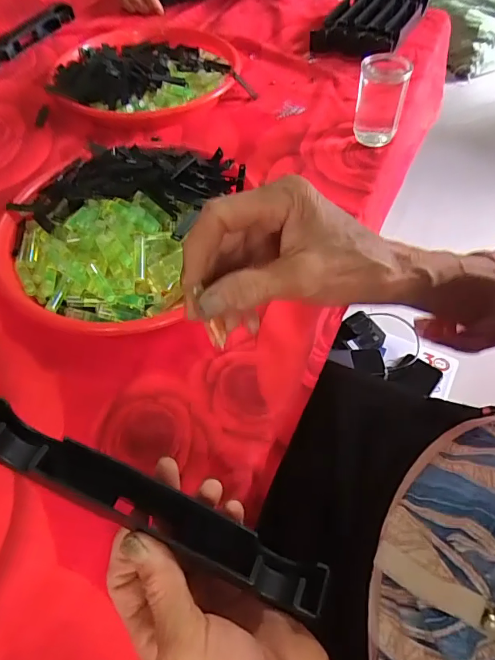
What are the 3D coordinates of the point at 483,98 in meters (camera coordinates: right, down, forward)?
(1.087, -1.069, 2.044)

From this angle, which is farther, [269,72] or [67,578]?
[269,72]

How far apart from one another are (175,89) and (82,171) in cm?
19.7

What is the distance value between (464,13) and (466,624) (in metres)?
2.52

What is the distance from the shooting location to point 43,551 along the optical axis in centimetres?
28.7

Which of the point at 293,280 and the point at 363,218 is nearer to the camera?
the point at 293,280

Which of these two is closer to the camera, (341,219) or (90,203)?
(341,219)

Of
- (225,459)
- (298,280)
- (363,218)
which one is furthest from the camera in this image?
(363,218)

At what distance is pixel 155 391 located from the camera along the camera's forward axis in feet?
1.14

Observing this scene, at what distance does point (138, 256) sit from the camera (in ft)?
1.30

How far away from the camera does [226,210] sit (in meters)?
0.23

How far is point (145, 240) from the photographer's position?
1.333 ft

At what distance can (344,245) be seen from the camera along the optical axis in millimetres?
235

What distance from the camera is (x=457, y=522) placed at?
25.9 cm

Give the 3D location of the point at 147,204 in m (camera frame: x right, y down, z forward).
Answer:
(-0.094, -0.118, 0.417)

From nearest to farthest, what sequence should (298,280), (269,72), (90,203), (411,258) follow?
(298,280), (411,258), (90,203), (269,72)

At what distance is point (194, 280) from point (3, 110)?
0.52 metres

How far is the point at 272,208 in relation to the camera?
0.23 meters

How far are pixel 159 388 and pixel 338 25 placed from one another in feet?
2.08

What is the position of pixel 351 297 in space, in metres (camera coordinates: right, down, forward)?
(0.056, -0.018, 0.241)

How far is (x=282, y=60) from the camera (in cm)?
64.8

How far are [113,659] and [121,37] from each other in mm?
735
